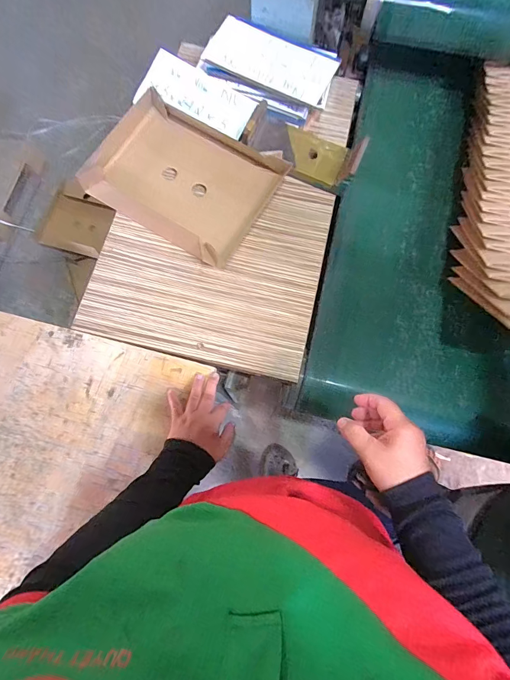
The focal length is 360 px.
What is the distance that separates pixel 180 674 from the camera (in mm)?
176

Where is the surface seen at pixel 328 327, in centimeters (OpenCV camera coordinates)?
(14.0, -2.4, 68.9)

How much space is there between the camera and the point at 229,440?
0.574m

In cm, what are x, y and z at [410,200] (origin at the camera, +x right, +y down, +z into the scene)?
(35.1, -31.3, 80.8)

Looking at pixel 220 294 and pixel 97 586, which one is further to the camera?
pixel 220 294

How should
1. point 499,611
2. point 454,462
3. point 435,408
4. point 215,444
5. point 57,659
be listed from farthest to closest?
point 454,462 > point 435,408 > point 215,444 > point 499,611 > point 57,659

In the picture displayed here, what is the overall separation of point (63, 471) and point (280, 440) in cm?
87.8

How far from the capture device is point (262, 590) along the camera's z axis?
21.5 cm

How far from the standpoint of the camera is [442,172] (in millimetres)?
828

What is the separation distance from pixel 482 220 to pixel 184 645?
747 millimetres

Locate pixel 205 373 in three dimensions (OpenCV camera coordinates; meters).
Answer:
(-0.084, 0.056, 0.602)

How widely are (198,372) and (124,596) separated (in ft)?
1.327

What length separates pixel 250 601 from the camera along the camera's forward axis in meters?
0.209

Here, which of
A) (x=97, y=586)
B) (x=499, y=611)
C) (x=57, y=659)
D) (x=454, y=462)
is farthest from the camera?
(x=454, y=462)

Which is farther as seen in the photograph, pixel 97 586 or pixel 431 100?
pixel 431 100

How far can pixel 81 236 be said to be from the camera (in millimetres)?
1522

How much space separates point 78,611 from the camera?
0.210 meters

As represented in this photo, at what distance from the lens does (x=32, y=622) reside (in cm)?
20.7

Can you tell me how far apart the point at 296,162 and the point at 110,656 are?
2.511ft

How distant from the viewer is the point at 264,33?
0.762 metres

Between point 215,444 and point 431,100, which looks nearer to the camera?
point 215,444

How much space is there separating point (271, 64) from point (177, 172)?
298 mm

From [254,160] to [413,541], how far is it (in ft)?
2.257
